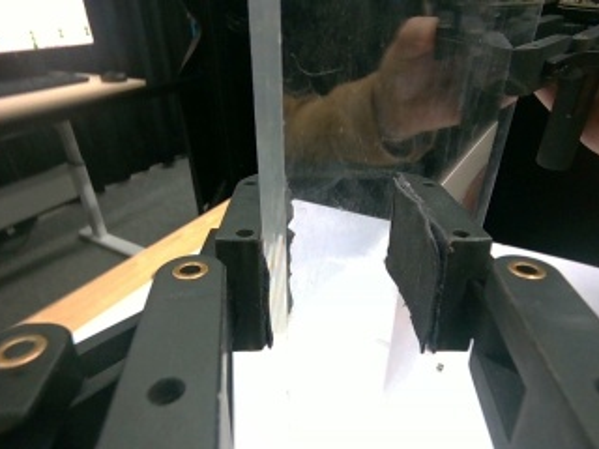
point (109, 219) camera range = 218 centimeters
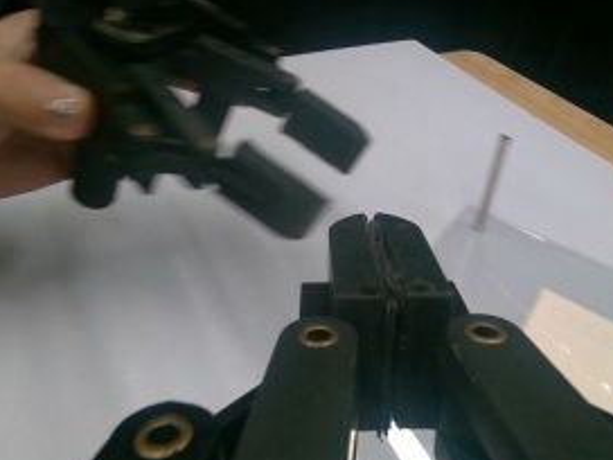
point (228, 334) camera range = 25 centimeters
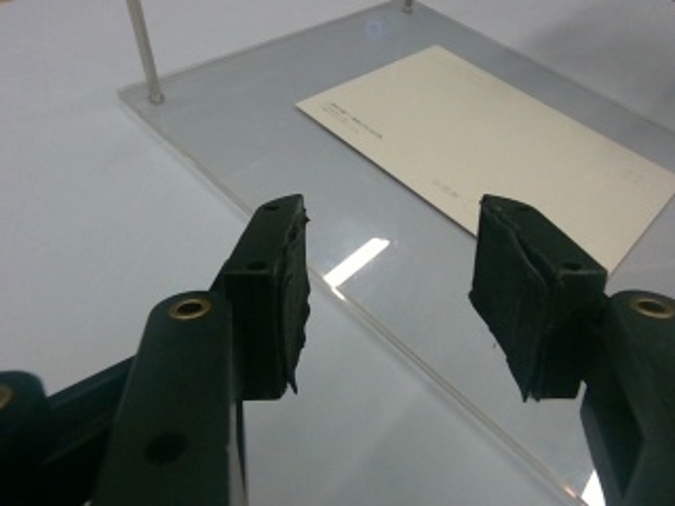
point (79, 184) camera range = 21 centimeters
